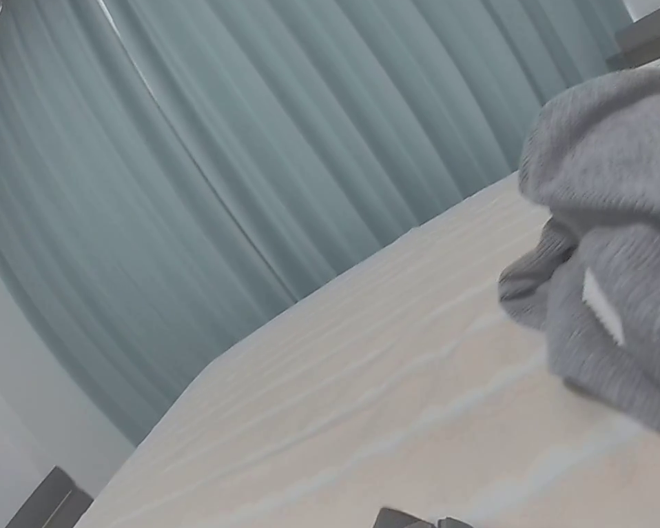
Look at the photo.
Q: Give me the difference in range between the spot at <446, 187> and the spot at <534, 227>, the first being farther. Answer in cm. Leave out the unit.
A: 88
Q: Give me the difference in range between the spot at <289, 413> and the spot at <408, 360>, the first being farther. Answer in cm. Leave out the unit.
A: 7
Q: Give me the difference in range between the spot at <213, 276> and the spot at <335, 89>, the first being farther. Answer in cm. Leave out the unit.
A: 31
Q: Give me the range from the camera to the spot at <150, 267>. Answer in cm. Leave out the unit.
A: 167
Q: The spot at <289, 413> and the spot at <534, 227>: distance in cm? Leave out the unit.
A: 35
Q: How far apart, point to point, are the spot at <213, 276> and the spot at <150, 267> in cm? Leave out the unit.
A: 34
